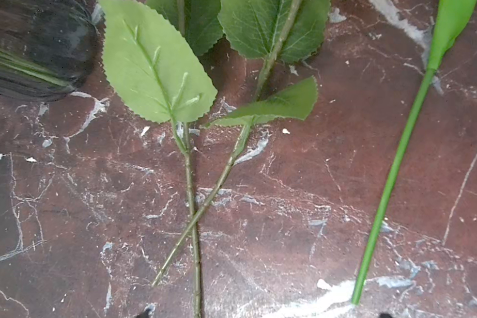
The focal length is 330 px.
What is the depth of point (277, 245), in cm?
23.4
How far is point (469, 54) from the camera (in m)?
0.193
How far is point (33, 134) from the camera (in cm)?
32.8
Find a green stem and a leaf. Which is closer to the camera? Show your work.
Green stem: at (428, 74), depth ≈ 19.6 cm
Leaf: at (157, 77), depth ≈ 22.8 cm
Compare the depths: 19.6 < 22.8
Closer: green stem
